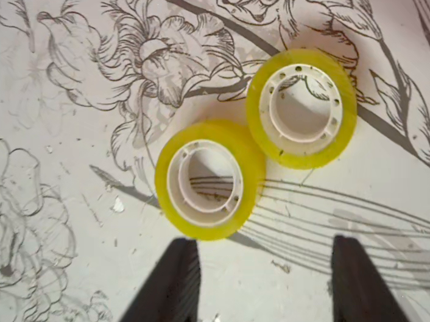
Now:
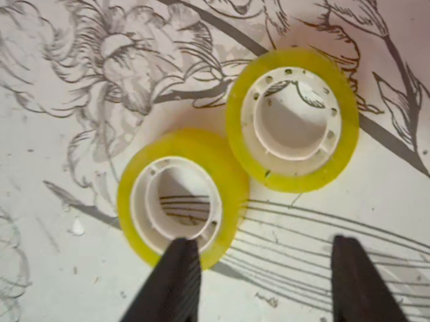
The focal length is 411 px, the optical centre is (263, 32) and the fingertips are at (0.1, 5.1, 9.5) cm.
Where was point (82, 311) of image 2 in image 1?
[121, 279]
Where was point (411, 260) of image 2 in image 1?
[404, 230]
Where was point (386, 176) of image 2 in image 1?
[382, 157]
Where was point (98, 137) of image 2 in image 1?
[137, 127]
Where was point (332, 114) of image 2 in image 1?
[335, 104]
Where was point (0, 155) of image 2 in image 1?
[53, 143]
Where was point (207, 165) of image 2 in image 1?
[231, 146]
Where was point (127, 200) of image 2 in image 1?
[163, 180]
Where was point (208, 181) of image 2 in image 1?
[231, 160]
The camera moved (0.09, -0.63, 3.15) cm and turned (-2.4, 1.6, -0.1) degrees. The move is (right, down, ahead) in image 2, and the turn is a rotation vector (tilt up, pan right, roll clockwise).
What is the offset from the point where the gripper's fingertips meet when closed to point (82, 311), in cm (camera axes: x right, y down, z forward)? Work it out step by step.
Match in image 1: (121, 279)
Lens distortion: small
With the camera's turn undone = (121, 279) rotated by (2.4, -1.6, 0.1) degrees = (111, 258)
Shift in y = 258 - 311 = -53 px
Pixels from centre = 258 - 32 = 226 px
Depth = (focal length × move down - pixels from centre × move ahead) / shift = (411 × (-0.63) - 226 × 3.15) / (-53) = (-258.93 - 711.9) / (-53) = -970.83 / (-53) = 18.3 cm
Right of the camera ≈ -8.1 cm
Down from the camera ≈ 11.6 cm
Offset = (right, down, depth) - fingertips = (-8.1, 11.6, 18.3) - (0.1, 5.1, 9.5) = (-8.2, 6.5, 8.8) cm
Between the fingers? no
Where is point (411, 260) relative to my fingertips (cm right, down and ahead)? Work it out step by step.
Match in image 1: (404, 230)
Lens distortion: small
With the camera's turn undone = (404, 230) rotated by (2.4, -1.6, 0.1) degrees = (388, 208)
Shift in y = 208 - 260 = -52 px
Pixels from centre = 208 - 32 = 176 px
Depth = (focal length × move down - pixels from centre × move ahead) / shift = (411 × (-0.63) - 176 × 3.15) / (-52) = (-258.93 - 554.4) / (-52) = -813.33 / (-52) = 15.6 cm
Right of the camera ≈ 5.6 cm
Down from the camera ≈ 8.1 cm
Offset = (right, down, depth) - fingertips = (5.6, 8.1, 15.6) - (0.1, 5.1, 9.5) = (5.5, 3.0, 6.1) cm
Between the fingers? no
